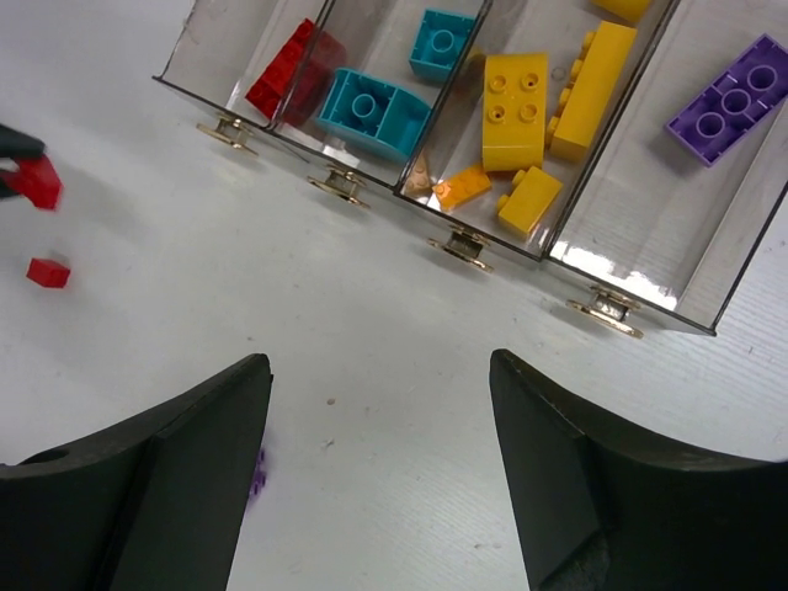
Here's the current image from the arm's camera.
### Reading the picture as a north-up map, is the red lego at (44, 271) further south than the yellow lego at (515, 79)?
Yes

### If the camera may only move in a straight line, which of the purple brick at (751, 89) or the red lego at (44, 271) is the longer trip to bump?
The red lego

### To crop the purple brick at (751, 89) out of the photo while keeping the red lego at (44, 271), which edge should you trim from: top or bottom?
Top

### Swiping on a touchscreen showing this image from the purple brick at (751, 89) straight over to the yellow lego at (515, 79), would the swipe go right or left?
Left

